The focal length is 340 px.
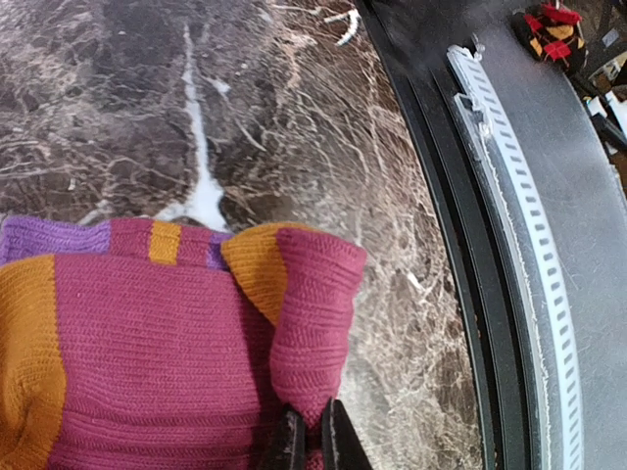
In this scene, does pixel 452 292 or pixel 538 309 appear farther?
pixel 538 309

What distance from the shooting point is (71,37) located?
11.3 centimetres

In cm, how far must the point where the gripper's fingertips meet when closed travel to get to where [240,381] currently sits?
2.3

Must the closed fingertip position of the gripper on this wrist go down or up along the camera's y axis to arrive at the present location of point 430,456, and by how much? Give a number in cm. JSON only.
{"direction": "down", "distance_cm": 4.6}

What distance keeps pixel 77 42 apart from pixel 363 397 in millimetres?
199

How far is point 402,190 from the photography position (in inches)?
6.23

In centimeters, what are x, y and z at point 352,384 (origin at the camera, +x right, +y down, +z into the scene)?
(1.8, 5.6, 11.8)

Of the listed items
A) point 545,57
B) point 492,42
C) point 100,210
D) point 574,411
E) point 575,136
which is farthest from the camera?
point 545,57

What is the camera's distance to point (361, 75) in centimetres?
17.6

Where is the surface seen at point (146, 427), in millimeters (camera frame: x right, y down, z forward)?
(-43, 52, 74)

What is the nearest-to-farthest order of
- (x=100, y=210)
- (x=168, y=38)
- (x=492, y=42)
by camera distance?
1. (x=100, y=210)
2. (x=168, y=38)
3. (x=492, y=42)

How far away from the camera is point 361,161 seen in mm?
153

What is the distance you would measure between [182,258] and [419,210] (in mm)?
114

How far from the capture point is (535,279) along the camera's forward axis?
181 mm

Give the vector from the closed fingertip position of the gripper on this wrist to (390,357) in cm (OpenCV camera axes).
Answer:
(3.2, -0.2, 3.7)

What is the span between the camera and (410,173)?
0.540ft

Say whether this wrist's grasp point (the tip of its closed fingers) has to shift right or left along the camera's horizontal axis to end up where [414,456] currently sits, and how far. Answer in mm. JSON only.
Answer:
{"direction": "right", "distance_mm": 45}

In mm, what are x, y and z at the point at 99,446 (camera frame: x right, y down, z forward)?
(-56, 57, 67)

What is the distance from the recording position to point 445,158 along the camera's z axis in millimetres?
181

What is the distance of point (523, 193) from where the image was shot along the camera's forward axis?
0.673 ft

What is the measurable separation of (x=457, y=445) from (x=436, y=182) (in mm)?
135

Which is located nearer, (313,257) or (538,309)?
(313,257)

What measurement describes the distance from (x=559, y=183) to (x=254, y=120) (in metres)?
0.277

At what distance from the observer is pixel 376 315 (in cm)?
13.1

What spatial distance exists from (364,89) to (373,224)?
0.266ft

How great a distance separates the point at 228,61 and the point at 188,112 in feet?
0.125

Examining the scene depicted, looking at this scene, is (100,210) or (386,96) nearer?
(100,210)
